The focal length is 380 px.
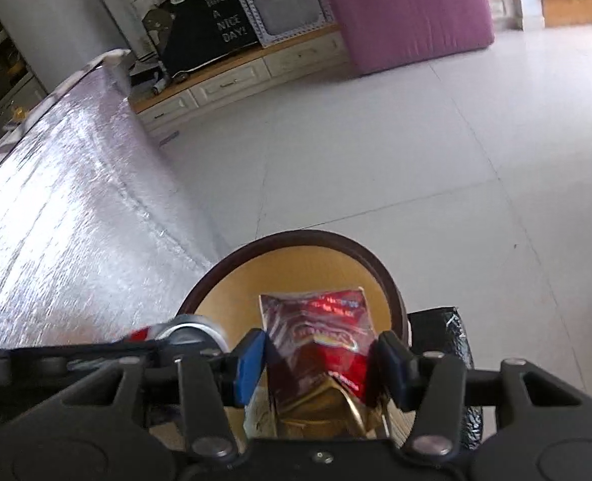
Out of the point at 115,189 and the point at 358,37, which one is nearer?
the point at 115,189

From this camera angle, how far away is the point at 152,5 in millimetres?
1732

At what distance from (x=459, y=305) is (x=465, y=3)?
4.668ft

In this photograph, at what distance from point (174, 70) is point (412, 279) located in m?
1.916

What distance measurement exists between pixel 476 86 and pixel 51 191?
5.005ft

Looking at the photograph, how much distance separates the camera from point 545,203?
0.875m

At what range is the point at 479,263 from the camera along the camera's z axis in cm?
85.6

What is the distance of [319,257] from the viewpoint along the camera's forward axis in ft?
1.330

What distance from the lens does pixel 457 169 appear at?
1089mm

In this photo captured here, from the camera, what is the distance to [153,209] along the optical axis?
54.8 cm

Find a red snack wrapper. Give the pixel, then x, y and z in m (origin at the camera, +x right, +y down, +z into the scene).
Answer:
(317, 340), at (0.007, 0.033, 0.121)

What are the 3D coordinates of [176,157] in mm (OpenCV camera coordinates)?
(-649, -447, 1936)

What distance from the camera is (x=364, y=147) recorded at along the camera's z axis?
133.3cm

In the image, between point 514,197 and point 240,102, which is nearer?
point 514,197

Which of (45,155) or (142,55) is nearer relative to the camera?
(45,155)

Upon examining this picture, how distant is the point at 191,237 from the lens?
24.59 inches

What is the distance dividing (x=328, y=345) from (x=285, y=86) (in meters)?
2.077

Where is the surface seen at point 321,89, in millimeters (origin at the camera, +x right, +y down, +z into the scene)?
(121, -759, 1785)
